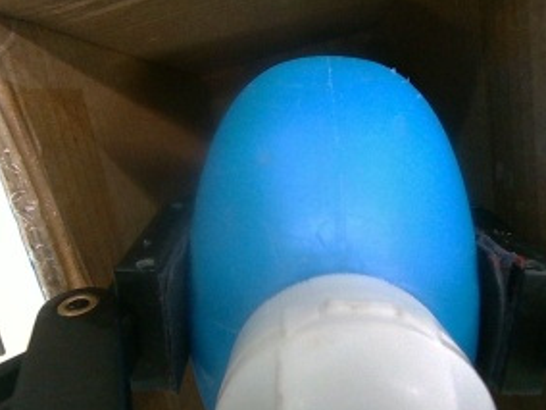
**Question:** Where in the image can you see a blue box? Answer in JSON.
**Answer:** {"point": null}

**Question:** Need depth of the blue bottle near [333, 187] from the camera. (in centimeters) Answer in JSON.
**Answer:** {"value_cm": 7.3}

